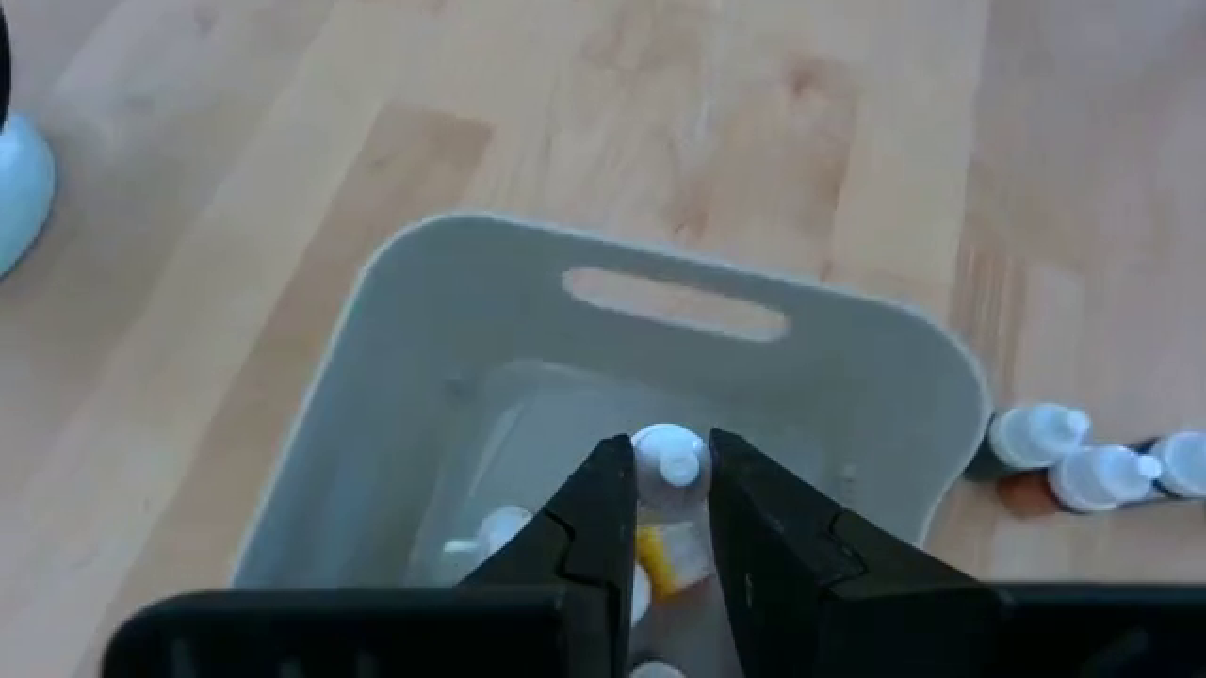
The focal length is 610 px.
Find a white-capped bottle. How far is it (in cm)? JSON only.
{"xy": [1037, 432], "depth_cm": 17.0}
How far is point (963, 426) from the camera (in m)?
0.129
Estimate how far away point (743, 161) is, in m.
0.244
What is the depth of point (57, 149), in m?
0.248
